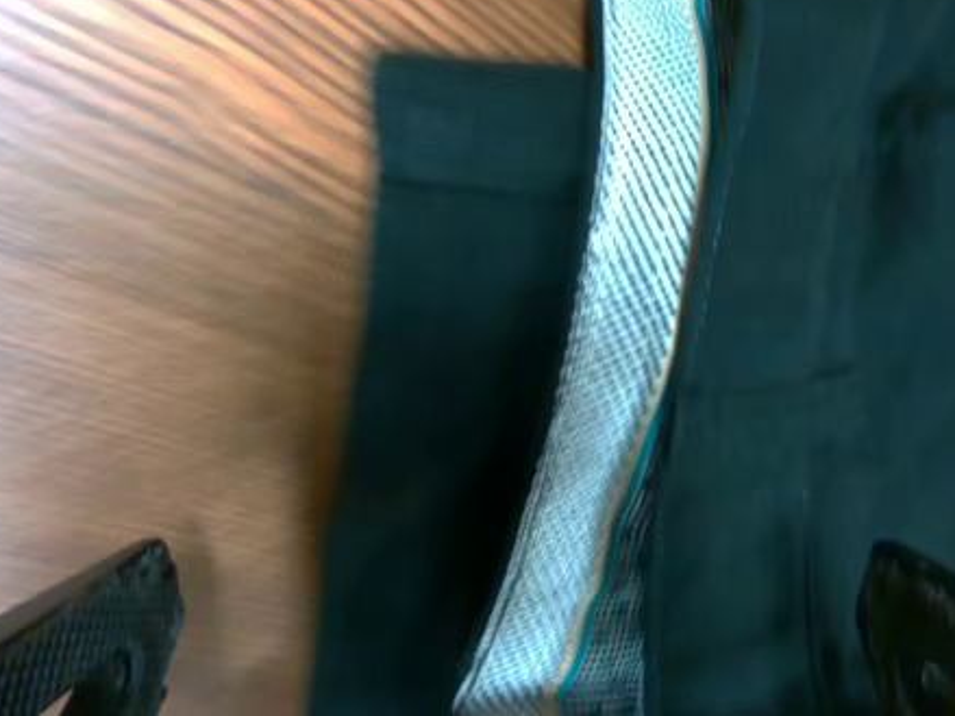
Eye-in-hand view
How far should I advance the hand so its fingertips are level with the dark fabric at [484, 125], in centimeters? 5.2 centimeters
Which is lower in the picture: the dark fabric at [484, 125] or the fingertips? the fingertips
